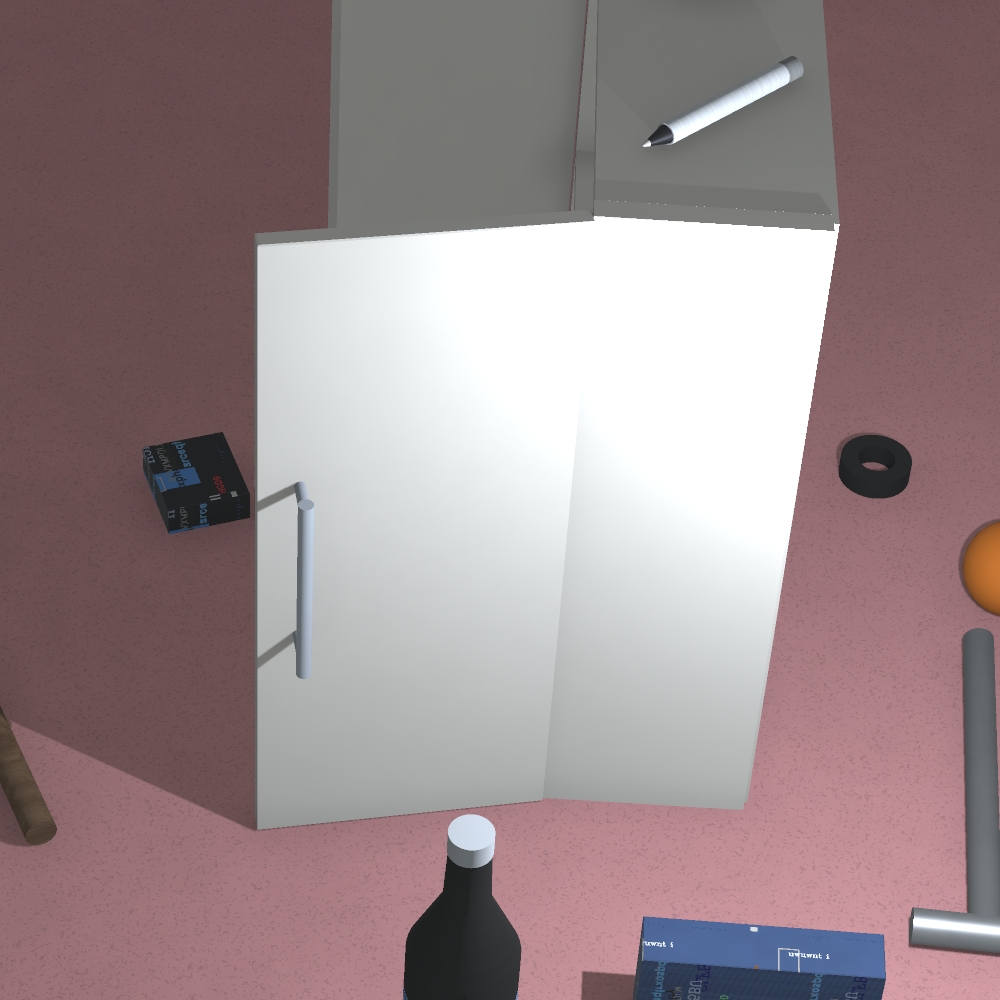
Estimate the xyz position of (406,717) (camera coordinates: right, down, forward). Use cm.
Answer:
(-6.9, 16.0, 228.5)

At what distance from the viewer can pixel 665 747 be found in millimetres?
2339

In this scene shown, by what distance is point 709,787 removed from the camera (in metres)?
2.37

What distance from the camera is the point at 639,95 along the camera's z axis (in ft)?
6.90

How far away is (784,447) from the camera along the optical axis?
6.992ft

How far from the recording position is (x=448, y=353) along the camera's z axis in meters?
2.05

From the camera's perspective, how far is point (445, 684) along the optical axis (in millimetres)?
2268

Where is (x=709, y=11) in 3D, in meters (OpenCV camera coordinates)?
(0.147, -0.343, 2.183)

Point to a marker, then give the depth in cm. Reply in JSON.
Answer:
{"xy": [726, 102], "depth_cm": 208.0}

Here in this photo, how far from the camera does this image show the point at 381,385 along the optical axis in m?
2.06

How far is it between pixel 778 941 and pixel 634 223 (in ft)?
1.73

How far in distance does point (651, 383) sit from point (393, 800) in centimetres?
43.4

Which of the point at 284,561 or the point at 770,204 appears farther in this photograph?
the point at 284,561

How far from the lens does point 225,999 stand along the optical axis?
2.22 meters

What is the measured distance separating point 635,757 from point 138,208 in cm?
84.2

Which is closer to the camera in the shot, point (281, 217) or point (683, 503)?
point (683, 503)

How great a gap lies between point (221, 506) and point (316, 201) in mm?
451

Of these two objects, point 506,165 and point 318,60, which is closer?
point 506,165
